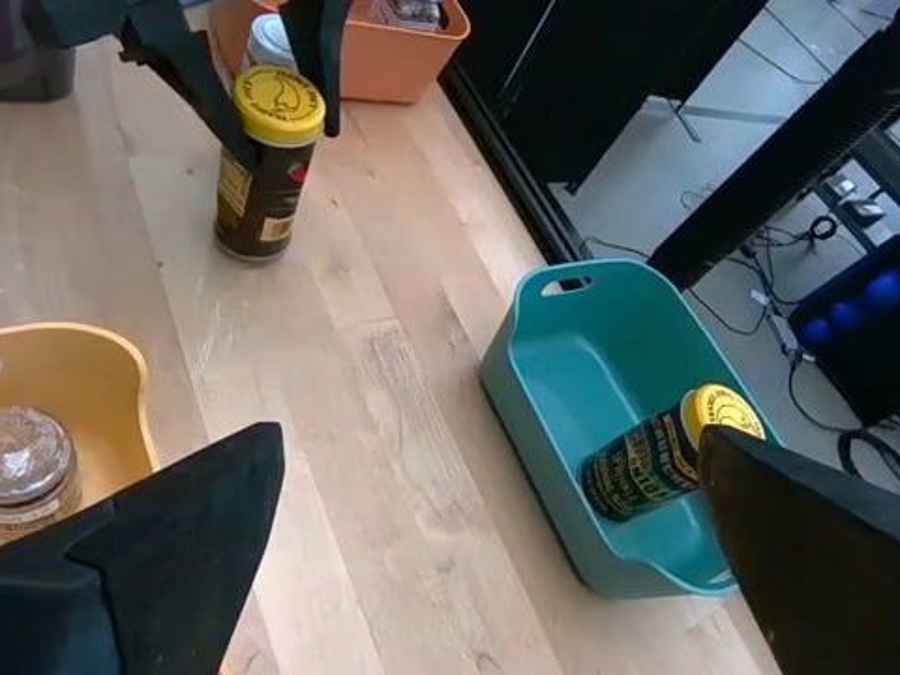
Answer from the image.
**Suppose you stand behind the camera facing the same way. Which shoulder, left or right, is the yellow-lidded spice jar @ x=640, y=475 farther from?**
Left.

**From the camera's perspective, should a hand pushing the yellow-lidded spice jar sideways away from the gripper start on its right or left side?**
Left.

